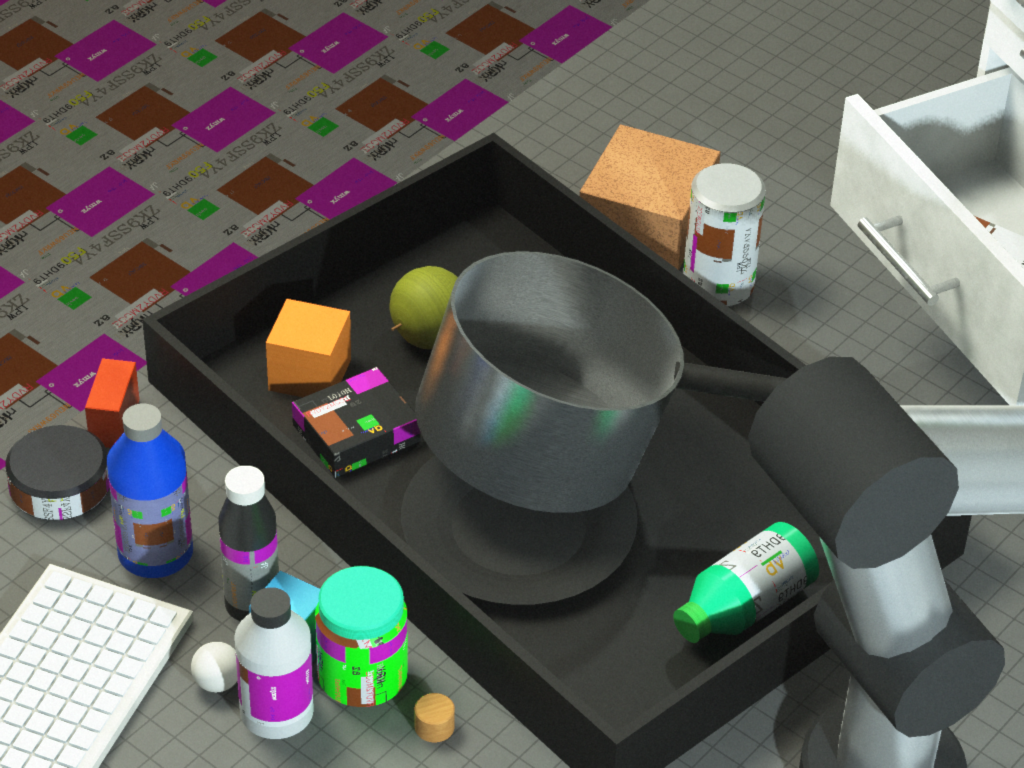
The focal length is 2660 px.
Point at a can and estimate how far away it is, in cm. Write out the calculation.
Position in the image: (725, 231)
Endpoints: (715, 297), (731, 164)
Size in the image = sqrt((731 - 715)^2 + (297 - 164)^2) = 134 px
Actual size ≈ 12.3 cm
Depth = focal length * actual size / size in the image = 2660 * 12.3 / 134 = 244.2 cm
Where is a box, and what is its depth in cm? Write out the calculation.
Position in the image: (111, 399)
Endpoints: (100, 438), (126, 361)
Size in the image = sqrt((126 - 100)^2 + (438 - 361)^2) = 81 px
Actual size ≈ 7.0 cm
Depth = focal length * actual size / size in the image = 2660 * 7.0 / 81 = 229.9 cm
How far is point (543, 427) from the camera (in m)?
2.107
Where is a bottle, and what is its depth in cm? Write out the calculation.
Position in the image: (149, 496)
Endpoints: (111, 494), (187, 487)
Size in the image = sqrt((187 - 111)^2 + (494 - 487)^2) = 76 px
Actual size ≈ 6.1 cm
Depth = focal length * actual size / size in the image = 2660 * 6.1 / 76 = 213.5 cm
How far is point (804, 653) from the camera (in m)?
2.109
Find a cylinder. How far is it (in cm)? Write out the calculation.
Position in the image: (434, 717)
Endpoints: (435, 693), (435, 741)
Size in the image = 741 - 693 = 48 px
Actual size ≈ 3.7 cm
Depth = focal length * actual size / size in the image = 2660 * 3.7 / 48 = 205.0 cm
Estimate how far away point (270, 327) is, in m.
2.388
